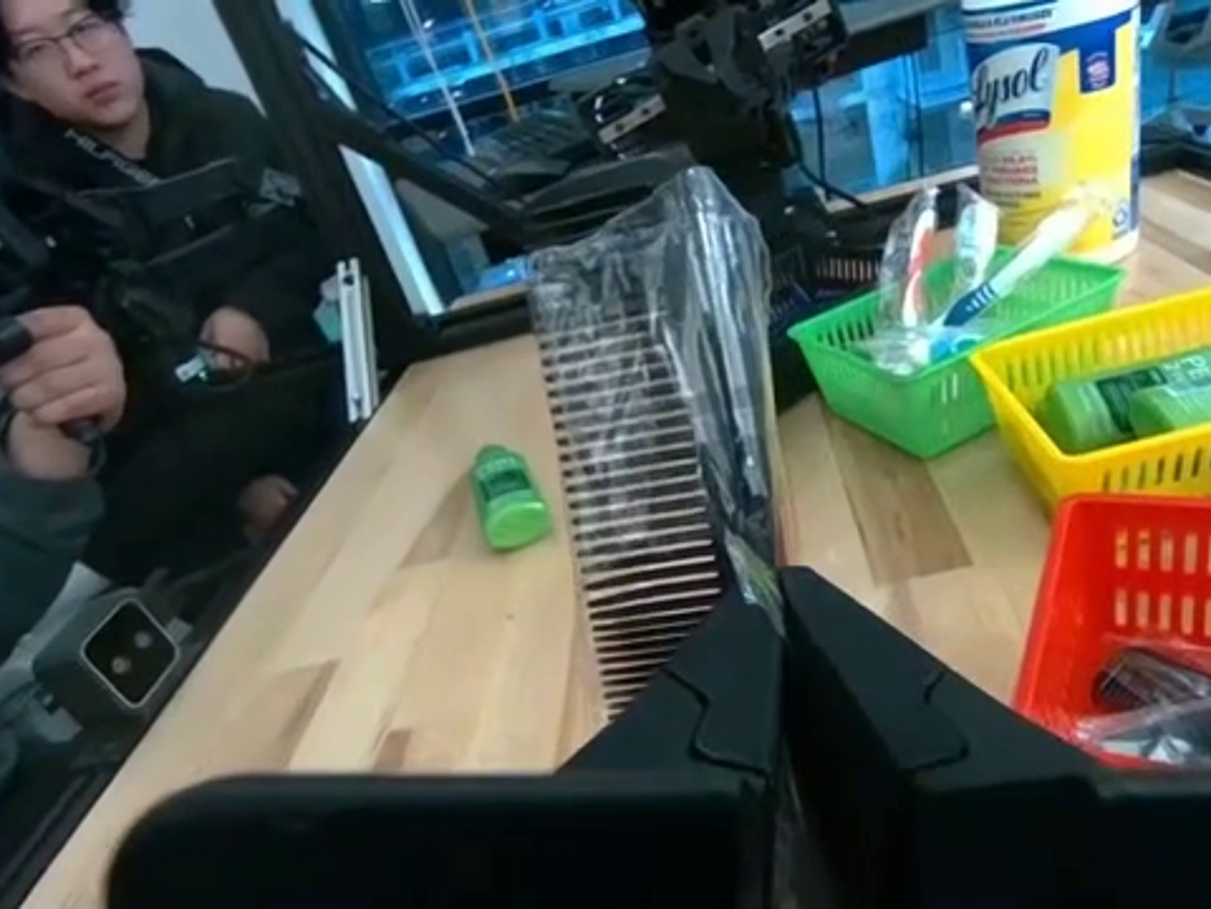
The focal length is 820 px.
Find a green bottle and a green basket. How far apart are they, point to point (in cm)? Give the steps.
Green bottle: at (518, 521), depth ≈ 46.0 cm
Green basket: at (927, 412), depth ≈ 41.4 cm
Offset across the image ≈ 22.5 cm
Depth offset = 46.0 − 41.4 = 4.6 cm
Straight-line distance = √(offset across the image² + depth offset²) = √(22.5² + 4.6²) = 23.0 cm
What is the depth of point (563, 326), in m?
0.12
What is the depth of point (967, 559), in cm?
36.3
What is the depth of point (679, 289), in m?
0.11
